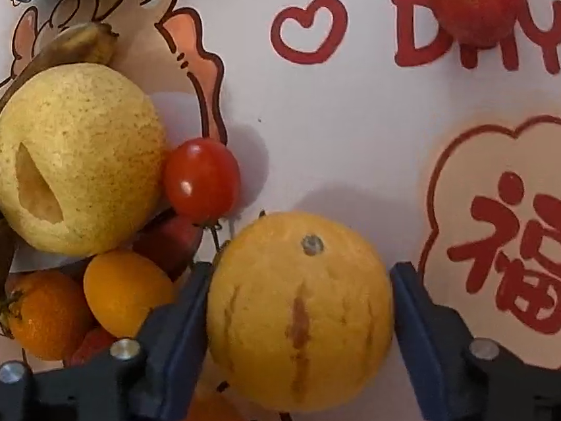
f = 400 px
Q1. Across the image, toward the round yellow melon, which way does the cherry tomato at [201, 178] need to go? Left or right?
A1. right

Q2. If the cherry tomato at [201, 178] were slid to the round yellow melon, which way would it move in the image, down or up?
A2. down

Q3. Is the cherry tomato at [201, 178] under 0.06m wide?
A3. Yes.

